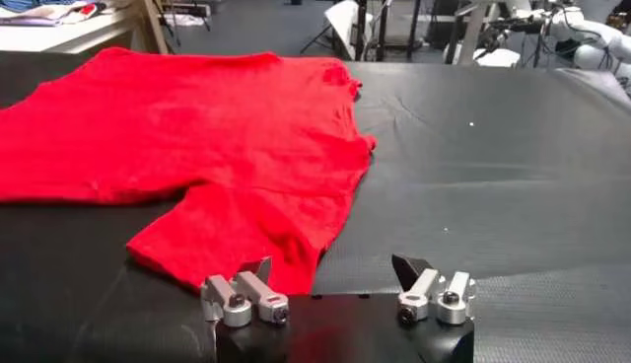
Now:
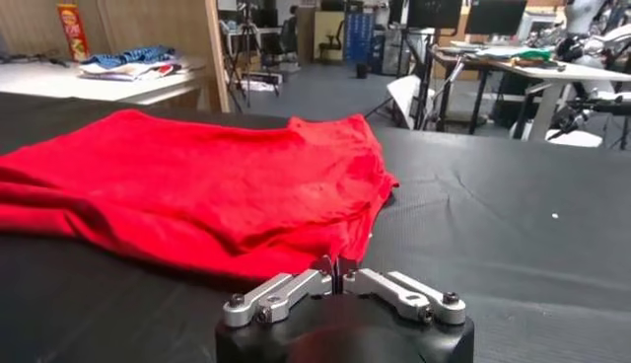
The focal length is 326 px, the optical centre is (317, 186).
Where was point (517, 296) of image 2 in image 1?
[445, 182]
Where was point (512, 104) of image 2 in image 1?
[444, 24]
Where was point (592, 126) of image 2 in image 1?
[512, 43]
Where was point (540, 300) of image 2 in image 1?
[460, 182]
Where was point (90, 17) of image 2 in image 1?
out of view
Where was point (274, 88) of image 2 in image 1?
[203, 21]
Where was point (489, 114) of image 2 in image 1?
[424, 37]
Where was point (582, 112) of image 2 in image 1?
[503, 32]
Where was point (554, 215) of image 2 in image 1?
[472, 124]
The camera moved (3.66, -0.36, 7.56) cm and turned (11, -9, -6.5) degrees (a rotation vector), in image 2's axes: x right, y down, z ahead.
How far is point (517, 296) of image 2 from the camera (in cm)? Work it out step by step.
Match in image 1: (445, 182)
Lens distortion: small
Corrected for the turn = (445, 182) rotated by (-11, 9, 6.5) degrees = (508, 267)
Disparity in y = 267 - 296 = -29 px
Pixels from centre = 267 - 186 = 81 px
Depth = (focal length * move down - pixels from centre * move ahead) / disparity = (326 * (-0.36) - 81 * 7.56) / (-29) = (-117.36 - 612.36) / (-29) = -729.72 / (-29) = 25.2 cm
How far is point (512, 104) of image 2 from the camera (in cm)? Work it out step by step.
Match in image 1: (444, 24)
Lens distortion: small
Corrected for the turn = (444, 24) rotated by (-11, 9, 6.5) degrees = (510, 105)
Disparity in x = 510 - 512 = -2 px, too small to triangulate
Estimated depth ~ 330.4 cm
